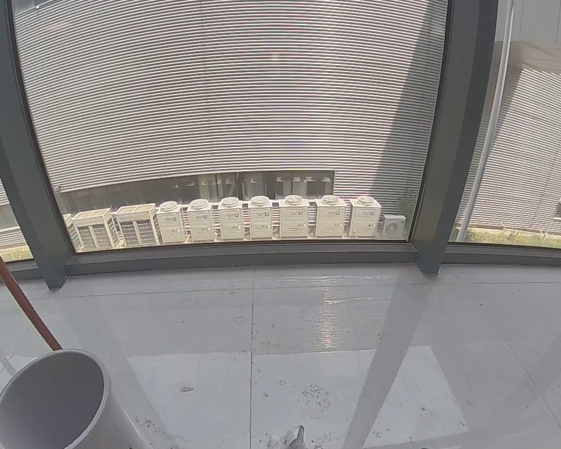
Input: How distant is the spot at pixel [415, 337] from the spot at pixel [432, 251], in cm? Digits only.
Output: 39.7
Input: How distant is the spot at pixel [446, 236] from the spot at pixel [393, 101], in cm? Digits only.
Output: 51.0
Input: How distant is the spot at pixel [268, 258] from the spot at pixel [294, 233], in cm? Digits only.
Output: 15.2
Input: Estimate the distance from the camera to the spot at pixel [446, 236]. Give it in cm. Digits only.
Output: 103.9
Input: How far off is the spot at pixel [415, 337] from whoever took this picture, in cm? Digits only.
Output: 78.5
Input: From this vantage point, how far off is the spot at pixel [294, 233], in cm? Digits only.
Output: 119.2
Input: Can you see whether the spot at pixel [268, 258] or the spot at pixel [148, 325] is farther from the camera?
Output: spot at pixel [268, 258]
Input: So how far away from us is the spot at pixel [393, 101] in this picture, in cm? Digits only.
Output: 101.5
